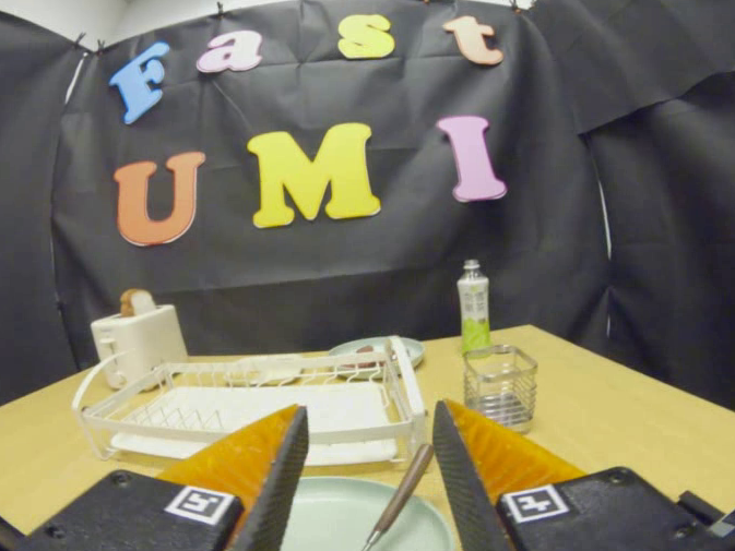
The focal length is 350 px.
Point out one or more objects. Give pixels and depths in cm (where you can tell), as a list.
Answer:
- pale green plate (418, 550)
- wooden table (637, 424): 27.1 cm
- wire mesh basket (501, 387)
- white toaster (135, 338): 54.2 cm
- metal spoon (369, 544)
- white wire dish rack (364, 391)

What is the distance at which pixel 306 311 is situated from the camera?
92.1cm

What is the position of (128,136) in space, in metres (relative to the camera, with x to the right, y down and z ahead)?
(-0.765, -0.501, 0.838)

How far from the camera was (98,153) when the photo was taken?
82.2 cm

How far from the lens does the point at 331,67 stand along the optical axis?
2.947 feet

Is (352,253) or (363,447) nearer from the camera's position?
(363,447)

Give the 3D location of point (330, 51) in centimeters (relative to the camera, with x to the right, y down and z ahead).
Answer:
(-12.2, -81.4, 89.4)

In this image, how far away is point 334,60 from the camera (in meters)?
0.90

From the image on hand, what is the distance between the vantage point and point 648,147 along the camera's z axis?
2.179 feet

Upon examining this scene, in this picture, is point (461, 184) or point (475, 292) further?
point (461, 184)

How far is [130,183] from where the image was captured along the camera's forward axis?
0.85 metres

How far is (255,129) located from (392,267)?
60.1 cm

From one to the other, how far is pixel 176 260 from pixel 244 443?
928 millimetres

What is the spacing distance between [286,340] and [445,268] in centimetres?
48.1

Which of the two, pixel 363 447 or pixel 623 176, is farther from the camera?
pixel 623 176

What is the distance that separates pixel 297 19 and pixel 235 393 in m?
1.29

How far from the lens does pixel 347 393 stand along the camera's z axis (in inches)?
19.93

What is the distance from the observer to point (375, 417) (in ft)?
1.39
